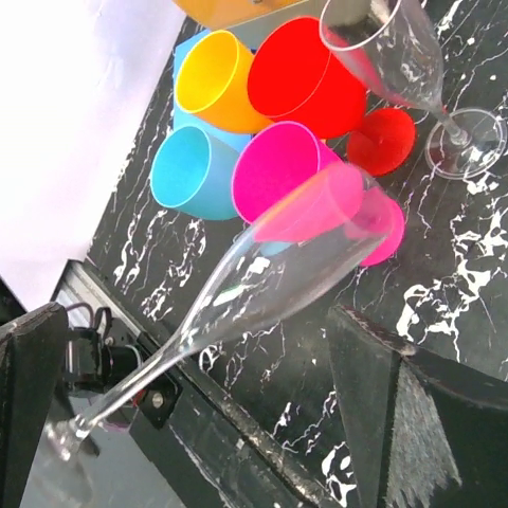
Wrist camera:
**Which side would I find the blue cup at pixel (194, 161) on relative to my fingers, left or right?**
Left, as far as I can tell.

**How far does the TCP still need to travel forward to reach the level of the blue cup at pixel (194, 161) in metres?**
0.30 meters or so.

